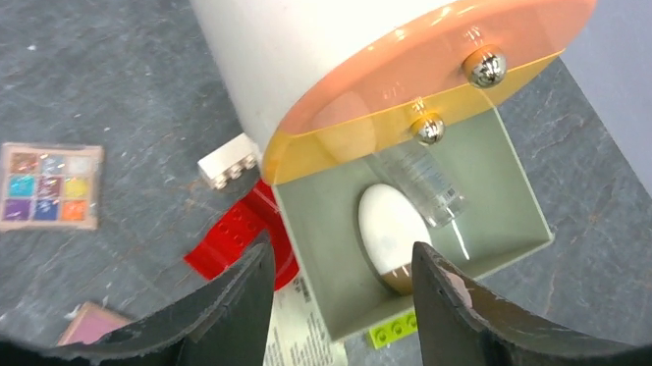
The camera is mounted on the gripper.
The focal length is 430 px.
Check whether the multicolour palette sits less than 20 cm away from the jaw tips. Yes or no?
no
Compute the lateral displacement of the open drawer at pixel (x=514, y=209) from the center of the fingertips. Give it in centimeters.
15.1 cm to the right
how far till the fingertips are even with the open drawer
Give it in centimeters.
15.2 cm
